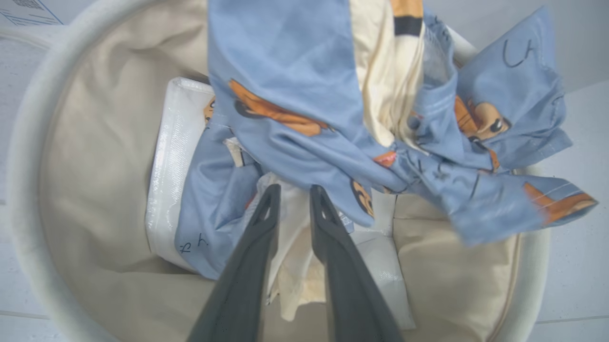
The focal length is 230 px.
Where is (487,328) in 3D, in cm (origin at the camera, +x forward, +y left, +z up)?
(14.6, -12.0, -10.7)

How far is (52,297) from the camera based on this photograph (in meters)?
0.113

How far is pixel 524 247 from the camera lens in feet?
0.467

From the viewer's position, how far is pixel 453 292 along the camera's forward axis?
170 mm

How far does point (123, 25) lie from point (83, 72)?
0.040 meters

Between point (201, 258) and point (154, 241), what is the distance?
1.88 inches

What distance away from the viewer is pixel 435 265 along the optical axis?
187 mm

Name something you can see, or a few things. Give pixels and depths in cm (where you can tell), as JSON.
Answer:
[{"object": "blurred clothes", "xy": [294, 94]}, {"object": "basket wall", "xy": [94, 166], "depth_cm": 16.8}, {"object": "flat white sheet", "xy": [163, 166], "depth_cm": 20.8}]

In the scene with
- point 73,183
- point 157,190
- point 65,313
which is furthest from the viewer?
point 157,190

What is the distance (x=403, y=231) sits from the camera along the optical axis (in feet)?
0.724

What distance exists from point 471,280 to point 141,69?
29.9 cm

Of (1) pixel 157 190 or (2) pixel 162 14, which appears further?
(1) pixel 157 190

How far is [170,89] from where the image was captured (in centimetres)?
21.9

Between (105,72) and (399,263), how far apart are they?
28.9cm

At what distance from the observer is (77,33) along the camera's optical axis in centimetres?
13.2

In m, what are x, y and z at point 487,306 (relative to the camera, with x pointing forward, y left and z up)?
(0.149, -0.122, -0.093)

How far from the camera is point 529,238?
5.51 inches
